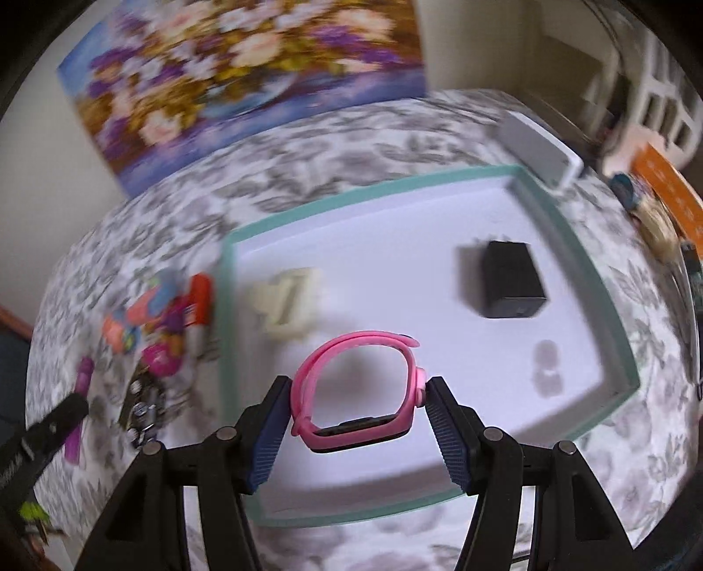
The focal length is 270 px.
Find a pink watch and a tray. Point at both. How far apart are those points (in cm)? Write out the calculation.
Pink watch: at (362, 431), depth ≈ 10.7 cm
Tray: at (396, 251), depth ≈ 21.4 cm
Difference across the image ≈ 10.4 cm
Depth difference = 21.4 - 10.7 = 10.7 cm
Total distance = √(difference across the image² + depth difference²) = √(10.4² + 10.7²) = 14.9 cm
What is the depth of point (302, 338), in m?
0.20
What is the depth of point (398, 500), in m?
0.14
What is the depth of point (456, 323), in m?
0.18
